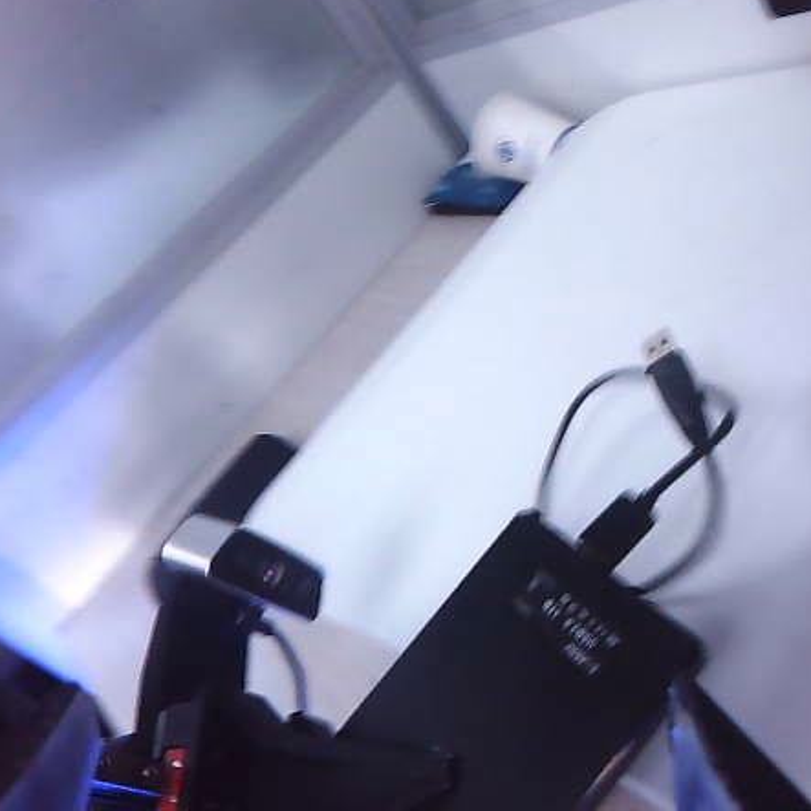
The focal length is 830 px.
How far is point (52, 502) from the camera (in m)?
0.685
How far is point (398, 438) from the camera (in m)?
0.513
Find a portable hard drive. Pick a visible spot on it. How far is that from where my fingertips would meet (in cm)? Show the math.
Where the fingertips would meet: pixel (386, 693), depth ≈ 9.6 cm
Portable hard drive: pixel (537, 674), depth ≈ 26.8 cm
Forward = object depth - fingertip depth = 26.8 - 9.6 = 17.2 cm
Right of the fingertips ≈ 3.2 cm
Down from the fingertips ≈ 6.1 cm
Total distance = √(forward² + right² + down²) = √(17.2² + 3.2² + 6.1²) = 18.5 cm
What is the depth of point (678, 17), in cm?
59.7
